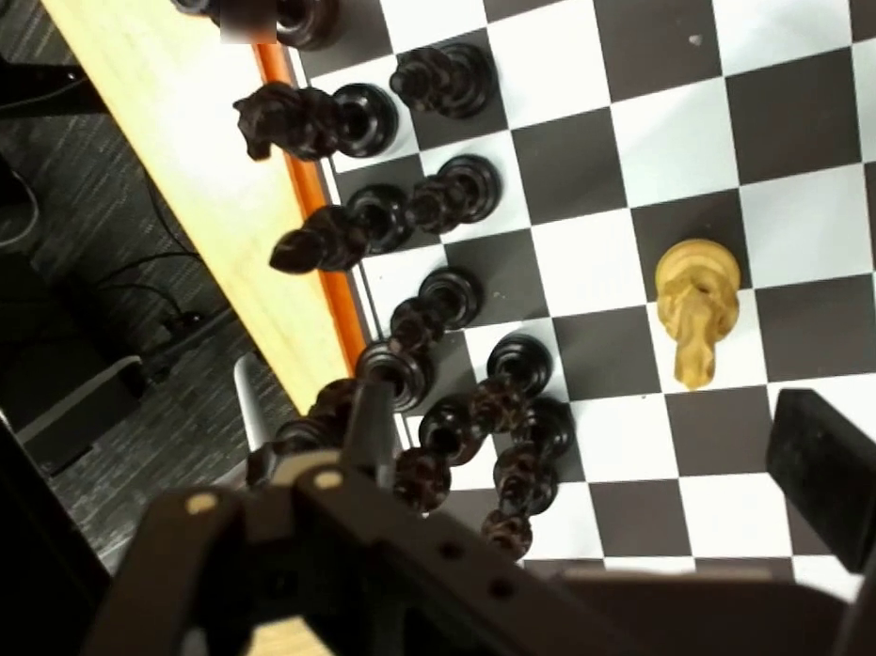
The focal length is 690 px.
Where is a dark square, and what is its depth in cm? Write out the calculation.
Position in the image: (792, 107)
Edge pixels: (784, 63), (805, 172)
Span in pixels = sqrt((805 - 784)^2 + (172 - 63)^2) = 111 px
Actual span: about 3.8 cm
Depth = focal length * actual span / span in pixels = 690 * 3.8 / 111 = 23.6 cm
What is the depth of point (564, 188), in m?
0.27
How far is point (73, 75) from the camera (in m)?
0.87
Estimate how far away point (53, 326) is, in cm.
173.6
